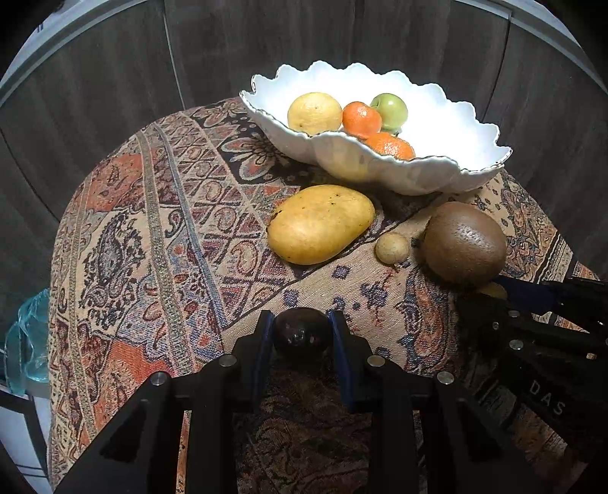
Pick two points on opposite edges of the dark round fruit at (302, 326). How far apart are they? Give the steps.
True span ≈ 2.6 cm
Edges: (302, 307), (302, 361)
Span in the image = 361 - 307 = 54 px
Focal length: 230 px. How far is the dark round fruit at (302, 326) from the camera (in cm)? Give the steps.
Depth = focal length × true span / span in the image = 230 × 2.6 / 54 = 11.1 cm
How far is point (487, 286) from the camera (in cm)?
11.4
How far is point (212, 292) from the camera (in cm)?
14.0
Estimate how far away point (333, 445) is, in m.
0.091
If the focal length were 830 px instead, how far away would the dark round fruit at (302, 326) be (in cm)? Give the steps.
Depth = focal length × true span / span in the image = 830 × 2.6 / 54 = 40.0 cm
